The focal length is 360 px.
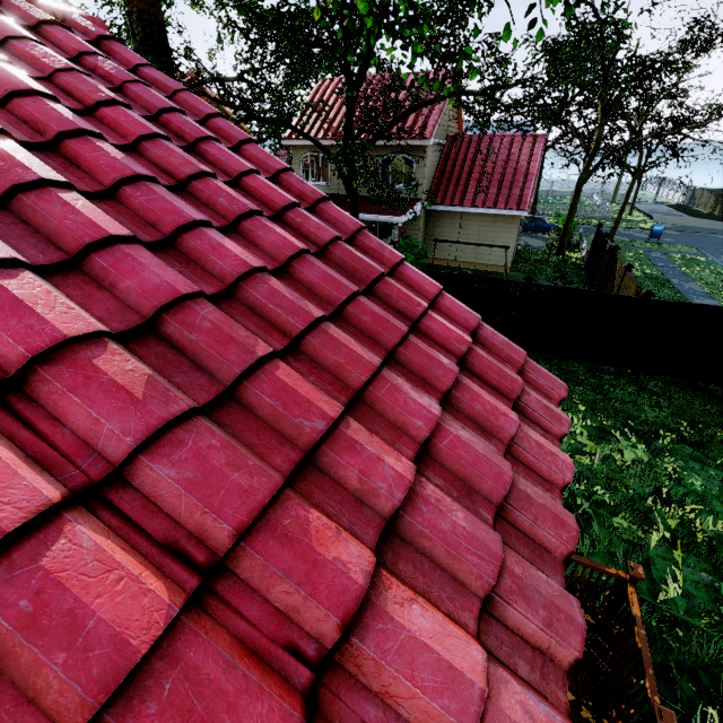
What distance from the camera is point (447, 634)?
1396 millimetres

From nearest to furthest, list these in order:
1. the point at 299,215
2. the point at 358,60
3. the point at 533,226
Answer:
the point at 299,215, the point at 358,60, the point at 533,226

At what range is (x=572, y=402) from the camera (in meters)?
9.41

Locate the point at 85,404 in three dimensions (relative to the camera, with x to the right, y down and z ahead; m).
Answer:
(-1.00, 0.16, 1.31)

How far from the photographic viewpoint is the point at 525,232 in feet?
105

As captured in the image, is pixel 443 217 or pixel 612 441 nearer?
pixel 612 441

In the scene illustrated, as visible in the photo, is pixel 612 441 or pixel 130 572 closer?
pixel 130 572

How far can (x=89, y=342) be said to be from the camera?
1476 mm

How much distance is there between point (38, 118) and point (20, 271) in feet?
4.84

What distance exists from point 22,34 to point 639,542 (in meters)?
9.94

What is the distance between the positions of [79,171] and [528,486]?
3.39m

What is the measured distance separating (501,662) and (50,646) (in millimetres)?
1598

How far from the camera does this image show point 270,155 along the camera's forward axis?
11.9 feet

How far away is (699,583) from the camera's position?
18.4 ft

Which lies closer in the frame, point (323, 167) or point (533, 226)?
point (323, 167)

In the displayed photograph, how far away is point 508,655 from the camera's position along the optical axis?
1.56 m

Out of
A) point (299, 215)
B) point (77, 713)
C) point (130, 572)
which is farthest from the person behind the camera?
point (299, 215)

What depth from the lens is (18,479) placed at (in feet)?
3.53

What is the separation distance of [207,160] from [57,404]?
8.59 feet

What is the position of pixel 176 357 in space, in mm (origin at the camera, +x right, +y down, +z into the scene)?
(-876, -19, 1714)

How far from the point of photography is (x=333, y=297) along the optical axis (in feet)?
8.52

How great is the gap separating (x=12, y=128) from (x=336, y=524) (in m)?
2.98

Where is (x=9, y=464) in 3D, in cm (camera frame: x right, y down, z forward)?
(-107, 31, 110)
